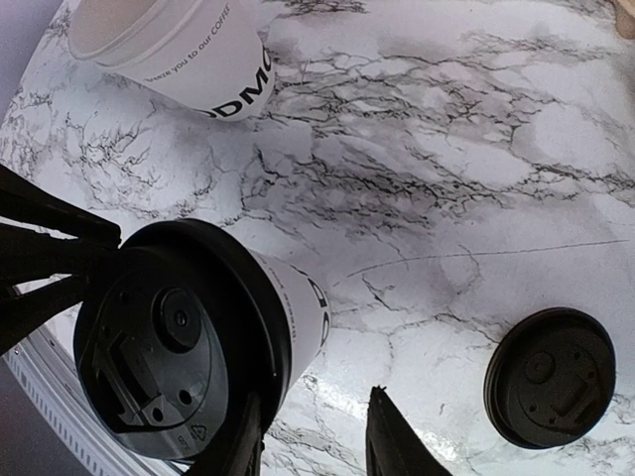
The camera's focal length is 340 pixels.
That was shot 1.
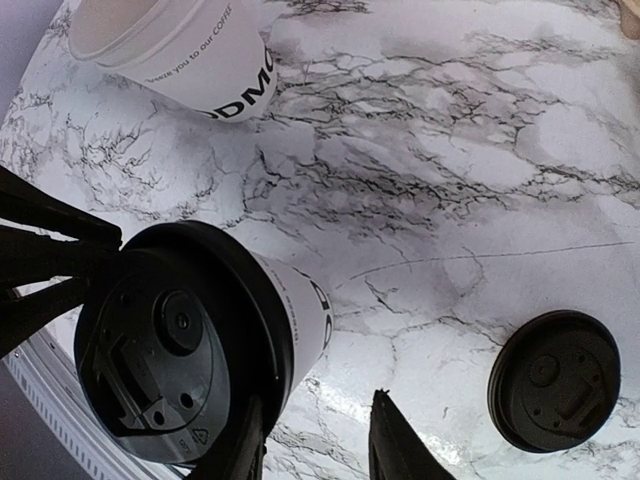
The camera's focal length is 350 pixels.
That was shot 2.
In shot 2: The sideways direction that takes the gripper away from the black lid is left.
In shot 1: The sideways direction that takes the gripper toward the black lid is right.
